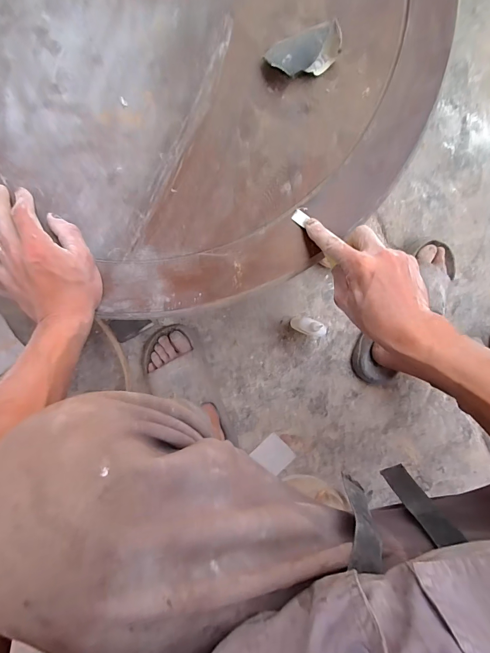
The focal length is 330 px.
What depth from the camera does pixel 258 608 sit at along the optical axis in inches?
9.16

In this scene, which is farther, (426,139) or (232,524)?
(426,139)

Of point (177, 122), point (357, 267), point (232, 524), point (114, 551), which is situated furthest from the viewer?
point (177, 122)

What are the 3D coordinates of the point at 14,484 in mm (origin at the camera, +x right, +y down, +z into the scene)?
(-109, 75, 157)

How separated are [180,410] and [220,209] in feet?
0.779

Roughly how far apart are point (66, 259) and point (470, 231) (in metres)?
0.713

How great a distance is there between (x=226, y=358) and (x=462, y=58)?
0.755m

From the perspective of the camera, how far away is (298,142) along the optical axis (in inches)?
15.46

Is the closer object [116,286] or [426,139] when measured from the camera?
[116,286]

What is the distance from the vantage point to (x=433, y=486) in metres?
0.669

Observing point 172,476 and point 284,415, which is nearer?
point 172,476

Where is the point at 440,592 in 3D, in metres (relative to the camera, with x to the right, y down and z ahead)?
(0.113, 0.153, 0.191)

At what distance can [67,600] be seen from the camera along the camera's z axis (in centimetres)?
15.0

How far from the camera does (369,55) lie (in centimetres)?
39.6

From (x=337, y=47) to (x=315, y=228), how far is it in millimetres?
205

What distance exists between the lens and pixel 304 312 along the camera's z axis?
0.642 meters

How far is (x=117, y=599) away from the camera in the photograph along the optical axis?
0.528ft

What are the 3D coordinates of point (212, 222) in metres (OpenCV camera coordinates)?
(-0.039, -0.122, 0.390)

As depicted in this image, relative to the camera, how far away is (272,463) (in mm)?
649

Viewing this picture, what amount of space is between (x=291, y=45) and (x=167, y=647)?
53.1 cm

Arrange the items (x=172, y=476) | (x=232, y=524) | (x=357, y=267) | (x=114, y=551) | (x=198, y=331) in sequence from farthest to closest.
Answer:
(x=198, y=331), (x=357, y=267), (x=232, y=524), (x=172, y=476), (x=114, y=551)

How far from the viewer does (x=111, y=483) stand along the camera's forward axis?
164 mm

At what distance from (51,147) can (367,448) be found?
2.306 feet
